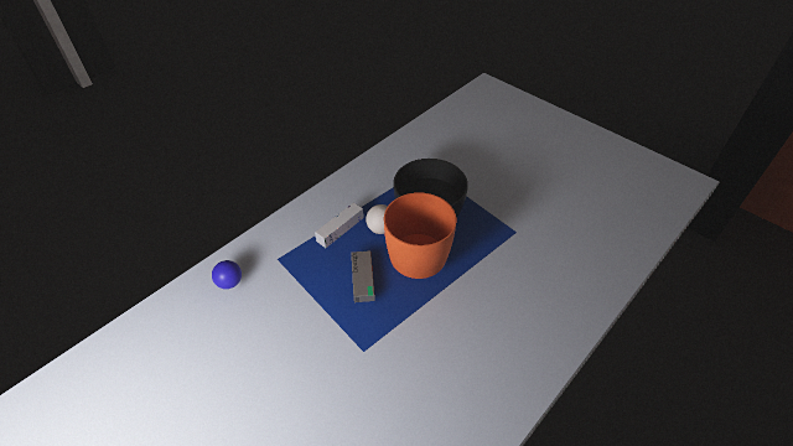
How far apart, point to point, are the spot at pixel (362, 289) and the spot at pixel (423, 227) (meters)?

about 0.151m

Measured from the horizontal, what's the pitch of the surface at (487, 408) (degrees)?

about 0°

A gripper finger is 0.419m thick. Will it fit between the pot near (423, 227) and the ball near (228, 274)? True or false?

false

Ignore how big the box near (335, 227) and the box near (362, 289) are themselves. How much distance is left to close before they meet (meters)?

about 0.045m

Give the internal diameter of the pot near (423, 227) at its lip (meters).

about 0.102m

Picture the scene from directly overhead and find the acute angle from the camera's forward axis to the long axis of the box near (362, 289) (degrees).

about 6°

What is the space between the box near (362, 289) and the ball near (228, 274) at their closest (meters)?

about 0.164m

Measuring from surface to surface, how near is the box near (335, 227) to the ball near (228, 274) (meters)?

about 0.125m

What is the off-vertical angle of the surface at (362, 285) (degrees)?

about 90°

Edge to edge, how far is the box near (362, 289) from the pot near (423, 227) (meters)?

about 0.027m

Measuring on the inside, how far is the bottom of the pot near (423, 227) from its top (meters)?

about 0.085m

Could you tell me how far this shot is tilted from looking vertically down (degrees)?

about 42°

